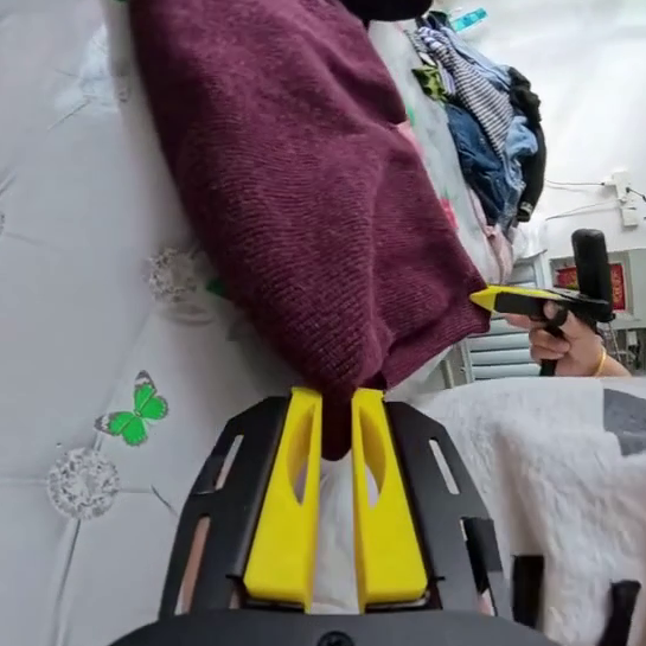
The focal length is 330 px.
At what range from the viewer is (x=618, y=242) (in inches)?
95.42

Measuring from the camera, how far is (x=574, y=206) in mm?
2612

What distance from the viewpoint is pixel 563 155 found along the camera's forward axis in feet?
8.22

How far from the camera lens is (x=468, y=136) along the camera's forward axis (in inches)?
46.76

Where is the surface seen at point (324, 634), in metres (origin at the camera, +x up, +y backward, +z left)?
(-0.051, -0.040, 0.001)

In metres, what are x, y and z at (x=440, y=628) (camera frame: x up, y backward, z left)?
(-0.052, -0.039, -0.020)

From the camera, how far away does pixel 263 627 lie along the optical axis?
0.04m

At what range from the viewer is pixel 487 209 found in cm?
123.7

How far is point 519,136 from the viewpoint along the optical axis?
1344 mm

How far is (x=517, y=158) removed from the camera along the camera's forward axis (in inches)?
53.57

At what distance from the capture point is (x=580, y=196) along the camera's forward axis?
8.340 feet
